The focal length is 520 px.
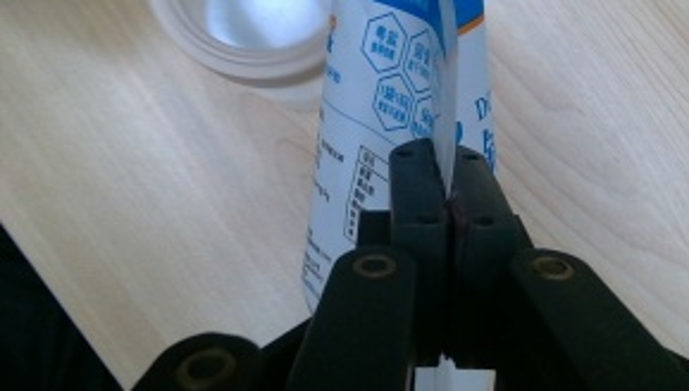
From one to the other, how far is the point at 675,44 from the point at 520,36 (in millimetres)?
77

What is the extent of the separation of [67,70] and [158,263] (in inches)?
4.27

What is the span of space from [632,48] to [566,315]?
0.759 feet

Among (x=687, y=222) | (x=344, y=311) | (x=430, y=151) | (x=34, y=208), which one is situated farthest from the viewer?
(x=34, y=208)

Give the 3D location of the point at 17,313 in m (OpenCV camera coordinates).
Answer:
(-0.181, 0.065, 0.308)

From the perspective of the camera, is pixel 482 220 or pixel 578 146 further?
pixel 578 146

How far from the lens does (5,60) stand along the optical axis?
0.902 feet

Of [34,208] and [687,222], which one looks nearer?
[687,222]

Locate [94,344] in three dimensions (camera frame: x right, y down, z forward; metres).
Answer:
(-0.125, 0.075, 0.276)

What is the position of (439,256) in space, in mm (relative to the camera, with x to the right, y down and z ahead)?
(15, 9, 81)

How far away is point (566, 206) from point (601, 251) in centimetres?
2.9

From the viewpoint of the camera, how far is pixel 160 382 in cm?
5.8

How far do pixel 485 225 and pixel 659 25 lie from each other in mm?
227

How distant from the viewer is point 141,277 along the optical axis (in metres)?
0.273

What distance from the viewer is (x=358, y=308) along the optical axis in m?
0.066

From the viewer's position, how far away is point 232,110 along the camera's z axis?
264 millimetres

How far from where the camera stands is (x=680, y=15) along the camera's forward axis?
0.239m

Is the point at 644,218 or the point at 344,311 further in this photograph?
the point at 644,218

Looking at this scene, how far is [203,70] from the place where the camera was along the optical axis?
264mm

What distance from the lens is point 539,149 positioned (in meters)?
0.249

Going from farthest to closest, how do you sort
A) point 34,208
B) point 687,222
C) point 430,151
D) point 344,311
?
point 34,208
point 687,222
point 430,151
point 344,311

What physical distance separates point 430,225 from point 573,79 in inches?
8.02

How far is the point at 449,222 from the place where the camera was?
0.084 metres
